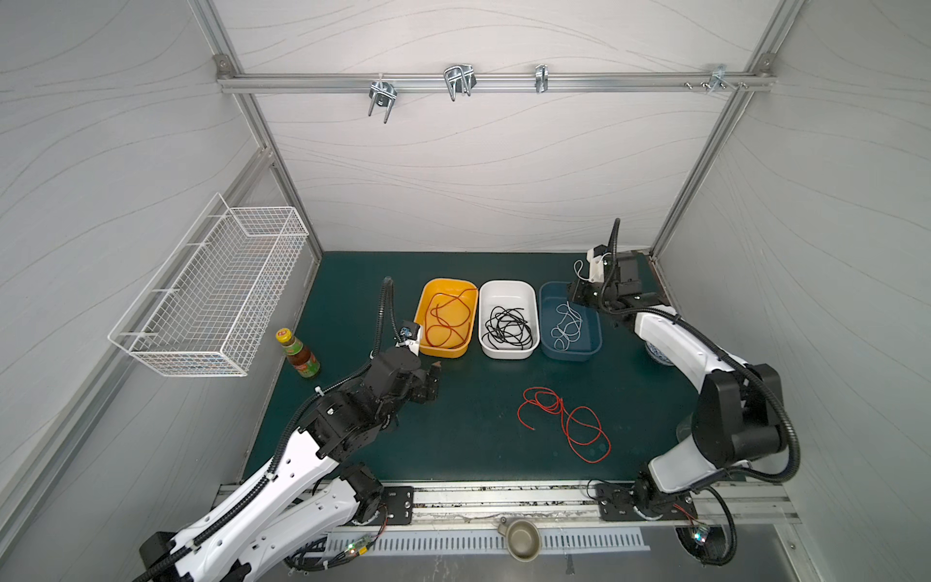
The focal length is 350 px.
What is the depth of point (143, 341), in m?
0.565
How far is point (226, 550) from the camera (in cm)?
40.3
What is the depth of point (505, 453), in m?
0.819
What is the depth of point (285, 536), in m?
0.520
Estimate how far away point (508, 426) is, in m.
0.866
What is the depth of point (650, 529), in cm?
72.7
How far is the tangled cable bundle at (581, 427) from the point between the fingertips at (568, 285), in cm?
34.9
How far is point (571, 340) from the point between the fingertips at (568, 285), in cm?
18.4
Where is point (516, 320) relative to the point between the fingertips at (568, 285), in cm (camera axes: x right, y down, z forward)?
-11.6, 10.4, 14.2
